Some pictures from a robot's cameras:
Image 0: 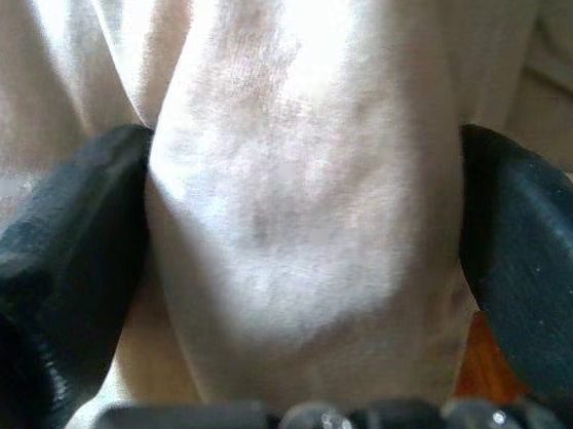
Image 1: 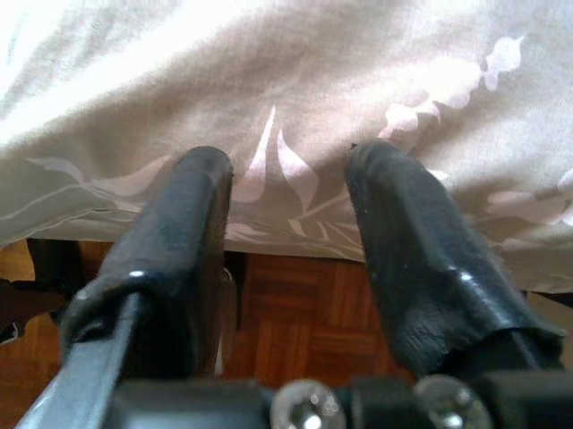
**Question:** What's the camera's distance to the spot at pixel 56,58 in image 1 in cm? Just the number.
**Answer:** 11.2

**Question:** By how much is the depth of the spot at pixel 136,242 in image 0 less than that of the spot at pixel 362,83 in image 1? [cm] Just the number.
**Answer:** 4.2

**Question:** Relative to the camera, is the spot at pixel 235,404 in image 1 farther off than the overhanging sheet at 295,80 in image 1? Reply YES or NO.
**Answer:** NO

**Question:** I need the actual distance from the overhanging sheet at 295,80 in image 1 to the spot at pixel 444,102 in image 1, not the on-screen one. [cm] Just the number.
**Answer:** 4.9

